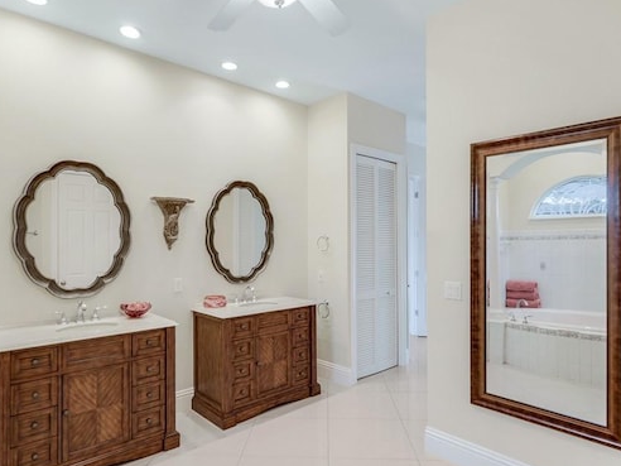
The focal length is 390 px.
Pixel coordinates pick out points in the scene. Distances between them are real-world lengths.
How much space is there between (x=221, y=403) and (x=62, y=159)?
218 cm

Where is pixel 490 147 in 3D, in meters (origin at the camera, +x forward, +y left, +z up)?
(2.35, -1.08, 0.51)

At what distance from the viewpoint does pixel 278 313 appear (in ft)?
11.2

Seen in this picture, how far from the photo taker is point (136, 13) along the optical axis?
8.77 feet

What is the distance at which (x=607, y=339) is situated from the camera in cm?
191

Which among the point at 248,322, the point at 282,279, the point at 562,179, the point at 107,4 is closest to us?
the point at 562,179

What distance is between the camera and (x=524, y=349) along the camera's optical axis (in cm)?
222

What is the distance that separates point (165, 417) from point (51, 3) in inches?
113

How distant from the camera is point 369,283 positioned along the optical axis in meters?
4.21

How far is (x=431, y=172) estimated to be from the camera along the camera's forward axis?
105 inches

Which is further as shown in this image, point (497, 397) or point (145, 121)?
point (145, 121)

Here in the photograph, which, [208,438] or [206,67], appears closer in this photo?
[208,438]

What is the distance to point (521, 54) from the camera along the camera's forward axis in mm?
2258

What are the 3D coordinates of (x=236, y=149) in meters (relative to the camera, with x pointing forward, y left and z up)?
(3.80, 0.72, 0.81)

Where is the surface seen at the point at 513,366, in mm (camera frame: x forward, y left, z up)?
(2241, -1178, -781)

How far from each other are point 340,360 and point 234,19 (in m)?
3.21

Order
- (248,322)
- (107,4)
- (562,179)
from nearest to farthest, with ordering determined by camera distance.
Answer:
(562,179), (107,4), (248,322)

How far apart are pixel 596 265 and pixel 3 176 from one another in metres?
3.58

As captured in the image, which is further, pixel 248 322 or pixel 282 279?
pixel 282 279

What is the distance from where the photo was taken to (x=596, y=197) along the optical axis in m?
1.98

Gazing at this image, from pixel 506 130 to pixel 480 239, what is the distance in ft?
2.15

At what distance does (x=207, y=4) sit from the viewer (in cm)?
258

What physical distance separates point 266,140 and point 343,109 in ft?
2.83
